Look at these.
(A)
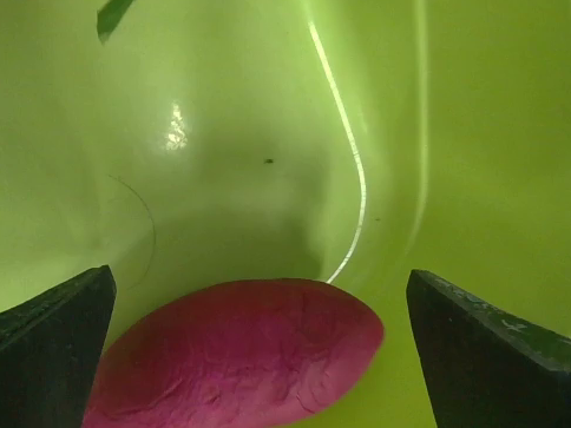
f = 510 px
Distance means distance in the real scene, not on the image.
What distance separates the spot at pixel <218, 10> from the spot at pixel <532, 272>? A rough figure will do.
My estimate is 120 mm.
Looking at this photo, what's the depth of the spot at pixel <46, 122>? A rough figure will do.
It's about 142 mm away.
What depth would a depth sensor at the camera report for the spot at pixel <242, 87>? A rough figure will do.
Estimated at 160 mm.
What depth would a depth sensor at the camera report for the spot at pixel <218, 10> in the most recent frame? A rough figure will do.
It's about 149 mm away.
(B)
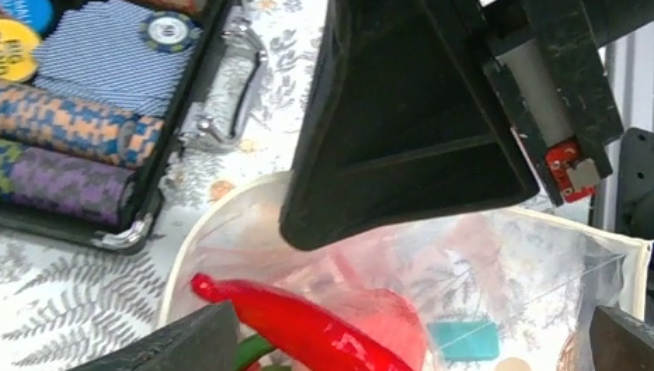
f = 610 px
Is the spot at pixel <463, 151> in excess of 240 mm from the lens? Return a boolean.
False
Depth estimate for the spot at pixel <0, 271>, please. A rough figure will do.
It's 422 mm away.
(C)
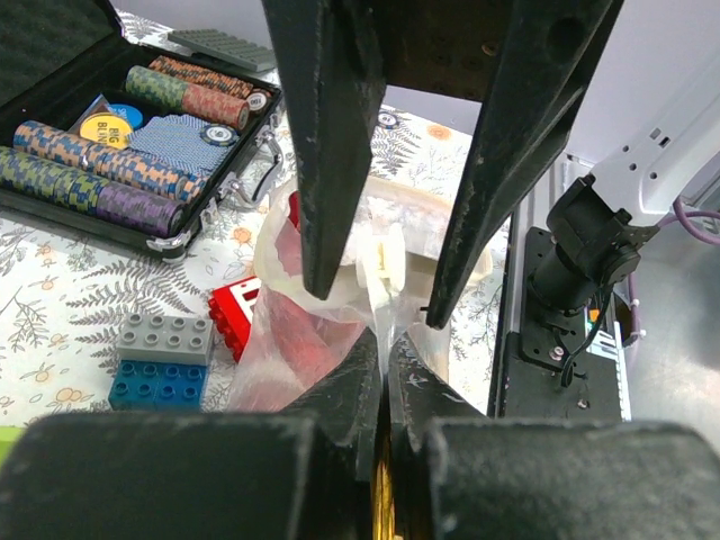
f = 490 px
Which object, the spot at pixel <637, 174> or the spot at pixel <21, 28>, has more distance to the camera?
Probably the spot at pixel <21, 28>.
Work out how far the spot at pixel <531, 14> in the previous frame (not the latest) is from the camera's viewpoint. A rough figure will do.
Maybe 110 mm.
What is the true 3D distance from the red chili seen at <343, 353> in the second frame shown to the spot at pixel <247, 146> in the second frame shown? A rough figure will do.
It comes to 252 mm.
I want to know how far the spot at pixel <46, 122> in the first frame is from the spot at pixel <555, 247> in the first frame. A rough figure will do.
Around 146 mm, point to point.
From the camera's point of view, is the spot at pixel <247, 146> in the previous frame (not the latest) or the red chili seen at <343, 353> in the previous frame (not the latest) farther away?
The spot at pixel <247, 146> in the previous frame (not the latest) is further.
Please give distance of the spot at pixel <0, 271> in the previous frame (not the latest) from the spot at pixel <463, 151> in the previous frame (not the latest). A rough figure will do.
Best guess: 365 mm.
